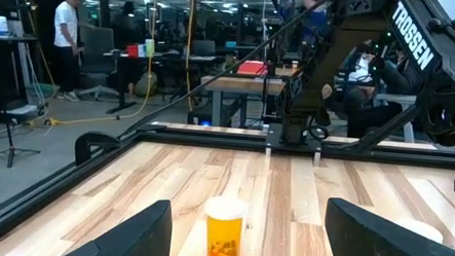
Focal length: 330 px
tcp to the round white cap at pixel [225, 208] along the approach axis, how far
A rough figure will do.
9 inches
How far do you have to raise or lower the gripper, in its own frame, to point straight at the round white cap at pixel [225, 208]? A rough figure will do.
down by 5 inches
